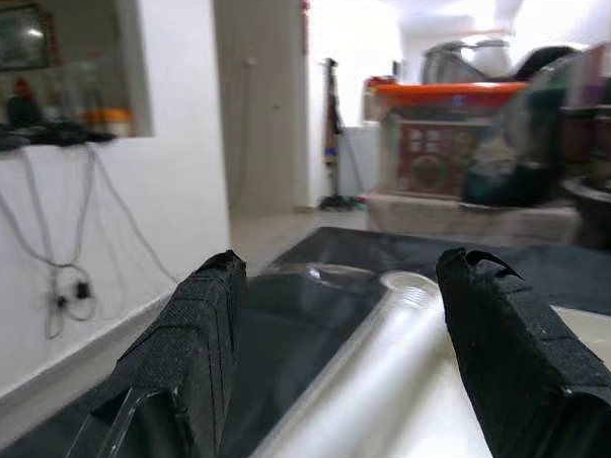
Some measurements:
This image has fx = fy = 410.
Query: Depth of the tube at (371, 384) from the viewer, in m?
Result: approximately 0.26m
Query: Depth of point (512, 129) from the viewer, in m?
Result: approximately 0.92m
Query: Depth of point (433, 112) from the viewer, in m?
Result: approximately 0.98m
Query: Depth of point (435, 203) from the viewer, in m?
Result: approximately 1.00m
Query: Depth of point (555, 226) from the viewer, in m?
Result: approximately 0.90m
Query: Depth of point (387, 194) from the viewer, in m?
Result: approximately 1.07m
